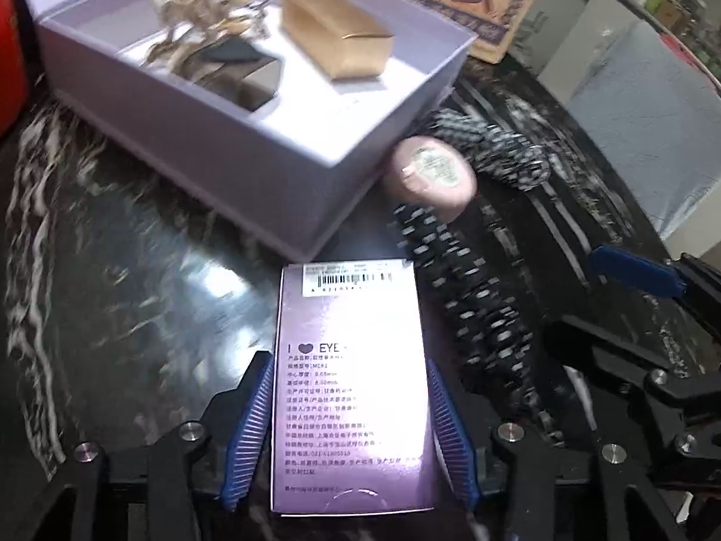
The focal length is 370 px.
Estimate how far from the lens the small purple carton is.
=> 9.8 centimetres
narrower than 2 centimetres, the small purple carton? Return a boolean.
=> false
